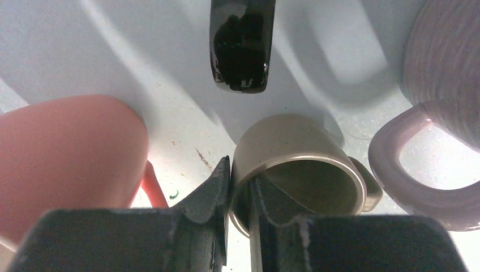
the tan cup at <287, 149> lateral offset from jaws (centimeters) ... right by 2.1
